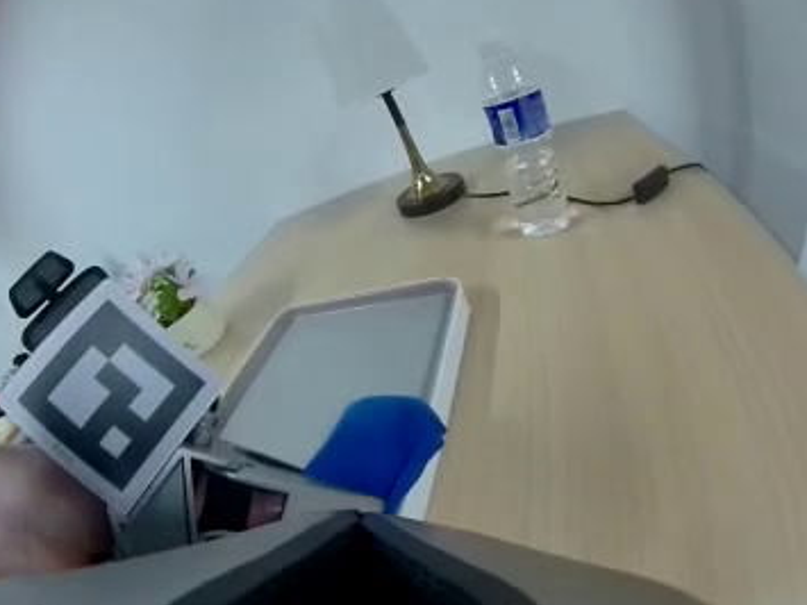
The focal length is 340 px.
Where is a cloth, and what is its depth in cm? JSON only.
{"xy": [380, 440], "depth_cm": 20.6}
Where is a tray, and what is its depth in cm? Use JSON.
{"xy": [351, 346], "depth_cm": 36.8}
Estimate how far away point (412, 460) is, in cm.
19.9
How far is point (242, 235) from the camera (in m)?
1.14
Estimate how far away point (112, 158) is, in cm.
105.3
